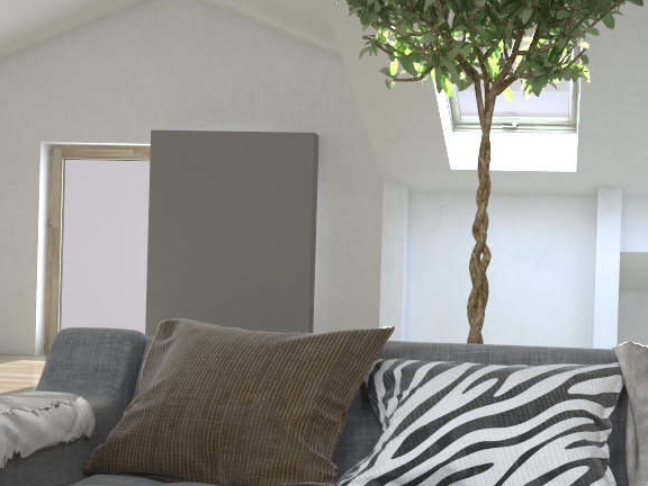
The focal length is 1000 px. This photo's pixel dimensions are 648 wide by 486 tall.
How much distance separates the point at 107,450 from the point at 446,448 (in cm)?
70

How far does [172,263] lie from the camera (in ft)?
32.5

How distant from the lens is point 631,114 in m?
7.23

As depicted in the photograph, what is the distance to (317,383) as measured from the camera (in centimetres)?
201

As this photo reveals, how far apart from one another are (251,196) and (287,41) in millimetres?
1603

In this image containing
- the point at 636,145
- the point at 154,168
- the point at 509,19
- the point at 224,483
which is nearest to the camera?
the point at 224,483

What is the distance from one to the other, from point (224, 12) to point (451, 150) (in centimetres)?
312

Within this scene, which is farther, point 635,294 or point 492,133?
point 635,294

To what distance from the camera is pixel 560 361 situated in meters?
2.10

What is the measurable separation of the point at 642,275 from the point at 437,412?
741 centimetres

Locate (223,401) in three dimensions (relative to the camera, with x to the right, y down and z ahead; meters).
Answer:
(-0.20, 0.31, 2.00)

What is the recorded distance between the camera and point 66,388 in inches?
90.1

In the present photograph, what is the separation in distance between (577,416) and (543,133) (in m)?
6.62

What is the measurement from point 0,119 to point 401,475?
9.68m

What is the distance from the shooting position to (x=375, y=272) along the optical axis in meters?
9.75

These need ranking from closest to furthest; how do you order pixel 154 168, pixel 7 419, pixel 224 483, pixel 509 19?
pixel 7 419 → pixel 224 483 → pixel 509 19 → pixel 154 168

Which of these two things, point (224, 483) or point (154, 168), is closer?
point (224, 483)

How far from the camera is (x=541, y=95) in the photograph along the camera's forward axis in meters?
7.87

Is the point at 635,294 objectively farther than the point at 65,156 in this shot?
No

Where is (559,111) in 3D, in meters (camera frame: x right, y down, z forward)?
(1.92, -1.07, 8.05)

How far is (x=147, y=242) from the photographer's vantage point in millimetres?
9970

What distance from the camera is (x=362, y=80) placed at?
24.1 feet

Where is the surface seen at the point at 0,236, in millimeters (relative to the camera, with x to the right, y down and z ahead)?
(-3235, -46, 10685)
